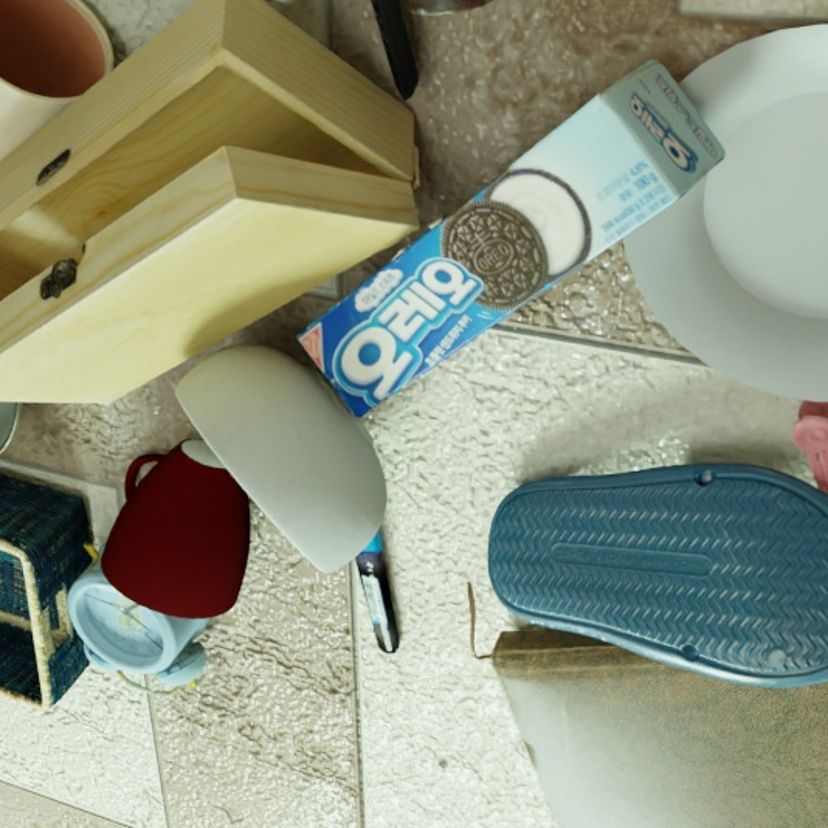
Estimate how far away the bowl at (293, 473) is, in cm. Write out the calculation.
Endpoints: (209, 355), (375, 537)
Actual size ≈ 13.2 cm
Apparent size = √((375 − 209)² + (537 − 355)²) = 246 px
Focal length ≈ 1420 px
Distance = focal length × actual size ÷ apparent size = 1420 × 13.2 ÷ 246 = 76.2 cm
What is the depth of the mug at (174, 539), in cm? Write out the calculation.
Endpoints: (189, 439), (188, 618)
Actual size ≈ 10.9 cm
Apparent size = √((189 − 188)² + (618 − 439)²) = 179 px
Distance = focal length × actual size ÷ apparent size = 1420 × 10.9 ÷ 179 = 86.5 cm
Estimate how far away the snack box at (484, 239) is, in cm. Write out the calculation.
Endpoints: (317, 369), (695, 107)
Actual size ≈ 21.5 cm
Apparent size = √((695 − 317)² + (369 − 107)²) = 460 px
Distance = focal length × actual size ÷ apparent size = 1420 × 21.5 ÷ 460 = 66.4 cm
